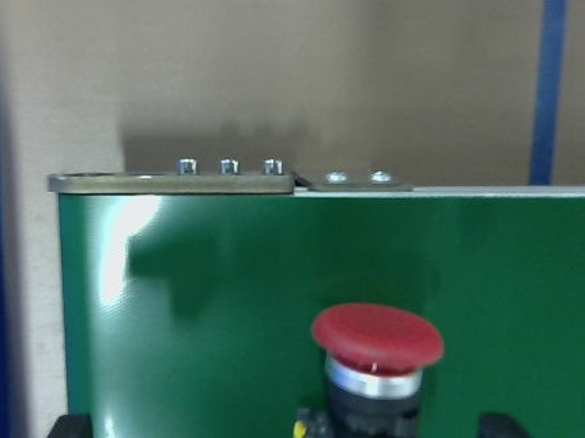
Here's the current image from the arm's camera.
Between the spot at pixel [512, 282] and the spot at pixel [63, 120], the more distant from the lens is the spot at pixel [63, 120].
In this image, the depth of the spot at pixel [547, 429] is roughly 227 millimetres.
In this image, the depth of the spot at pixel [93, 386] is roughly 213 millimetres.
Checking the spot at pixel [8, 110] against the spot at pixel [444, 369], the one with less depth is the spot at pixel [444, 369].
As the crow flies, the spot at pixel [444, 369] to the spot at pixel [63, 120] is 182 millimetres.
